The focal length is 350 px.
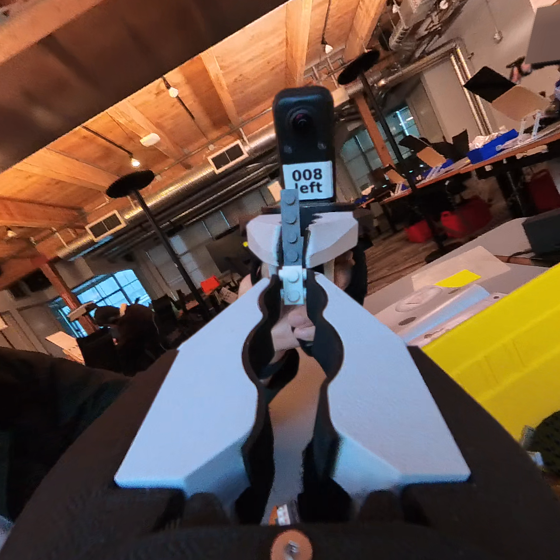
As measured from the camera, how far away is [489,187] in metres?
4.10

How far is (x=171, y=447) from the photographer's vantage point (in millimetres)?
68

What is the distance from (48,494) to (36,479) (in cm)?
38.6

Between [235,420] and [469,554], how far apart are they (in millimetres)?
47

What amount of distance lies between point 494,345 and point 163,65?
155.11 inches

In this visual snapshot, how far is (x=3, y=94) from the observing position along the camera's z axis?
2926 millimetres

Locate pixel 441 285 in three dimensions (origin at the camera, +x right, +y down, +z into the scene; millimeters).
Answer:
(301, 14, 639)

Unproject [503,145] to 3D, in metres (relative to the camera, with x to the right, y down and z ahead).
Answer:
(1.604, -0.943, 2.525)

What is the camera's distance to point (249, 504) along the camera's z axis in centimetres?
31.5

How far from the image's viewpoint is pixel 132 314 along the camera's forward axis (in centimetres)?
306.5

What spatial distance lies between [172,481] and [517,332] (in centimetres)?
25.7

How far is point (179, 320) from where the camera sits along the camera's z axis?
418.2 cm

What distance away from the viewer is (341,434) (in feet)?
0.22

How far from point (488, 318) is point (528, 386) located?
0.06m

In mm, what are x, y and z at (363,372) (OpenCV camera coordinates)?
(21, 23, 84)

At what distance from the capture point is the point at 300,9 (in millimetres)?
4277

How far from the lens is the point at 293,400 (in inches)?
20.06
